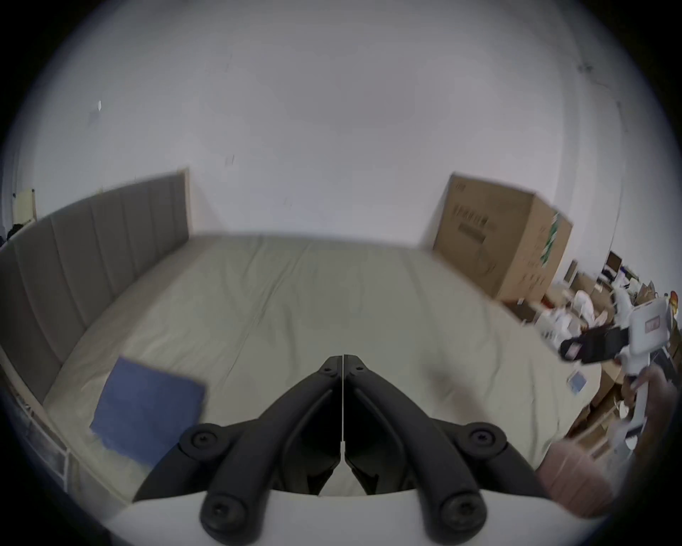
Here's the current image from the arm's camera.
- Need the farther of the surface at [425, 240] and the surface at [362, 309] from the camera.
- The surface at [425, 240]
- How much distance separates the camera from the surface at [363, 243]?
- 106.2 centimeters
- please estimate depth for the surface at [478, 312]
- 63.7 centimeters
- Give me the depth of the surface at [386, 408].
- 6.1 centimeters
